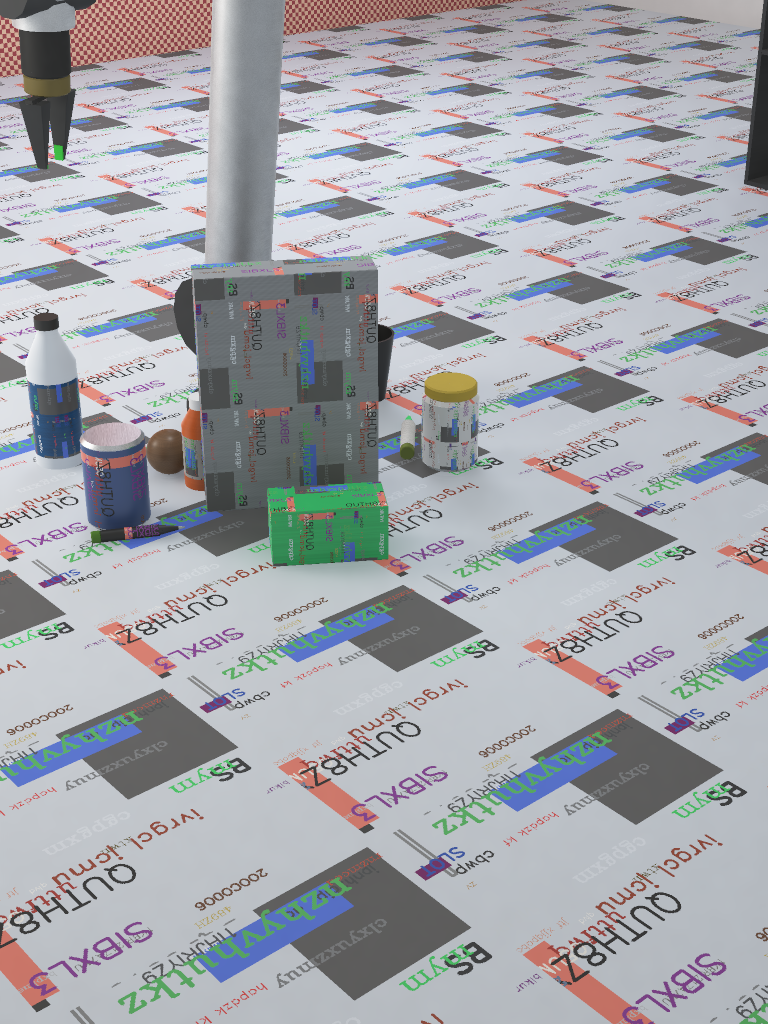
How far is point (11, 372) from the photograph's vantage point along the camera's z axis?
221.8cm

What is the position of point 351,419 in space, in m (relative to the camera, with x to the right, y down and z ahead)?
(-0.038, -0.109, 1.800)

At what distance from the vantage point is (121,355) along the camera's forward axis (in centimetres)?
227.7

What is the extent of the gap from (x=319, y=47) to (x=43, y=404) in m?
2.843

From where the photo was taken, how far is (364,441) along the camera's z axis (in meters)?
1.816

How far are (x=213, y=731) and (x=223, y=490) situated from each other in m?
0.451

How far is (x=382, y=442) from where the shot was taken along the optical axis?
6.563 ft

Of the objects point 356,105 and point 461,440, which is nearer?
point 461,440

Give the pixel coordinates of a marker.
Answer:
[131, 532]

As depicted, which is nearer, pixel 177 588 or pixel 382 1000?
pixel 382 1000

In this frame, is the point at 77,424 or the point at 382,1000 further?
the point at 77,424

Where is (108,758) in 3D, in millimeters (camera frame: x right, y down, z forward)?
(-250, 224, 1390)

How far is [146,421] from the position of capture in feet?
6.763

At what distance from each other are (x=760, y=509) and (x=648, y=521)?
0.142m

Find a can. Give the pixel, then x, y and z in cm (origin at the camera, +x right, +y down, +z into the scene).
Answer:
[115,476], at (-30.6, -4.0, 174.2)

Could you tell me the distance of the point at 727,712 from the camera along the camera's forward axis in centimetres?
145.3

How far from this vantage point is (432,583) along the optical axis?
167.2 centimetres

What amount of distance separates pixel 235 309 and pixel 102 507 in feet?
0.906

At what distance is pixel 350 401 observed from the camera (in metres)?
1.789
